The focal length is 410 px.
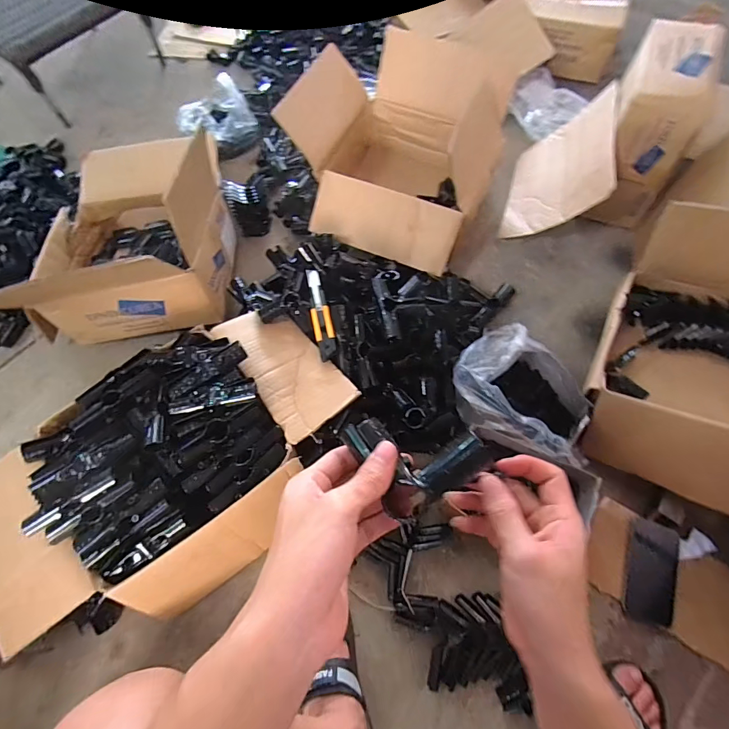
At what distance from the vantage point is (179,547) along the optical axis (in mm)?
577

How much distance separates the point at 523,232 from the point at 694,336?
41.1 cm

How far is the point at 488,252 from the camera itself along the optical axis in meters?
0.967

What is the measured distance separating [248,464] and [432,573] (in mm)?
346

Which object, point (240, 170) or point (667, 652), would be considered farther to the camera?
point (240, 170)

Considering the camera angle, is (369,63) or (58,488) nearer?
(58,488)

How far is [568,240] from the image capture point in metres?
0.992

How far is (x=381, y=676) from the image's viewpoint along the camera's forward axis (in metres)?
0.607

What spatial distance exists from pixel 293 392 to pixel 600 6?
62.39 inches

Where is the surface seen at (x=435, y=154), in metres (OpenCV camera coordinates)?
(0.183, -0.539, 1.049)

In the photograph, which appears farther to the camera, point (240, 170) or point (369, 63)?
point (369, 63)

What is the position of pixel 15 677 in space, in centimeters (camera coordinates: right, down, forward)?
(-52.2, 46.8, 61.2)

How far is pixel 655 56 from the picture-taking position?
0.837 meters

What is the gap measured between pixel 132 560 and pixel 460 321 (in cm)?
63.5

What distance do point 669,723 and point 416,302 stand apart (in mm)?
720

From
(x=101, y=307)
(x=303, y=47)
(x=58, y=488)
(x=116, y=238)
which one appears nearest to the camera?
(x=58, y=488)

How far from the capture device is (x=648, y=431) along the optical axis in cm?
64.8

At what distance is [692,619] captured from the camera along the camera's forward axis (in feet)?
2.018

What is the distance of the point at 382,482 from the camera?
271 millimetres

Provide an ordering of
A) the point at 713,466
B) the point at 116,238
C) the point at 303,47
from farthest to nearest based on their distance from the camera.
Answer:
the point at 303,47, the point at 116,238, the point at 713,466

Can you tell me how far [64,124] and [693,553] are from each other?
1.840m

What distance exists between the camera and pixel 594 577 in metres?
0.646

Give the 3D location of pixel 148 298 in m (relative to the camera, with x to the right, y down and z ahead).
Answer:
(-0.395, -0.120, 0.748)
